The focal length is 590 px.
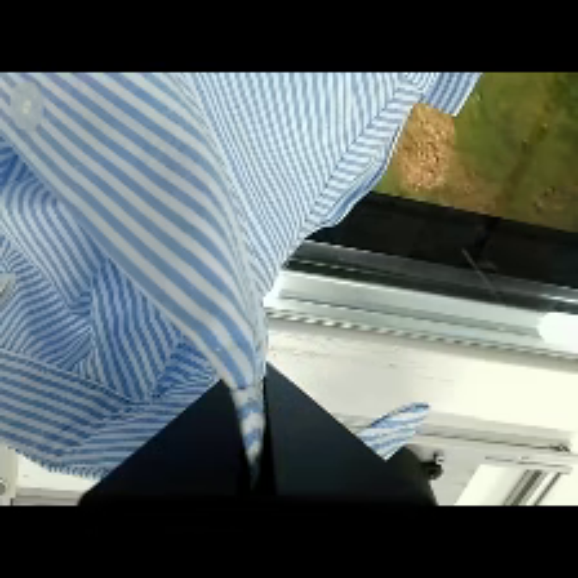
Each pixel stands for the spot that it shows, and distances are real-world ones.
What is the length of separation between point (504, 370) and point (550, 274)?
0.085 meters

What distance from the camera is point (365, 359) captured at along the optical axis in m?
0.446

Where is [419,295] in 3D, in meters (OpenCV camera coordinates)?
(0.119, -0.018, 0.418)

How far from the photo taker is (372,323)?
42.8 cm

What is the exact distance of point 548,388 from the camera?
0.477m

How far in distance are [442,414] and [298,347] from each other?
144 mm

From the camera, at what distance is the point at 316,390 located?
458 millimetres

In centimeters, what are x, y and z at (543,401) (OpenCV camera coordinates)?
(23.9, 6.6, 48.5)

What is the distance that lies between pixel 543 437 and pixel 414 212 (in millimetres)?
257

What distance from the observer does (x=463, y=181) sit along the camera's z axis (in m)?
0.372

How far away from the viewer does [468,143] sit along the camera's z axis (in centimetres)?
35.8

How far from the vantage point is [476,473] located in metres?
0.532

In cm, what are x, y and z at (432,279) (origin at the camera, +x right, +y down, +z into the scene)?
(12.7, -2.8, 41.2)

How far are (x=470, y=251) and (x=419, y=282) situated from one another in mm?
39

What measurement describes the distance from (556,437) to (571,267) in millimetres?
172

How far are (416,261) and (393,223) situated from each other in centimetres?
3.6

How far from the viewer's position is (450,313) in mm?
429

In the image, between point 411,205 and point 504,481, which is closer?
point 411,205

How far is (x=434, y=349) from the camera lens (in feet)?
1.463
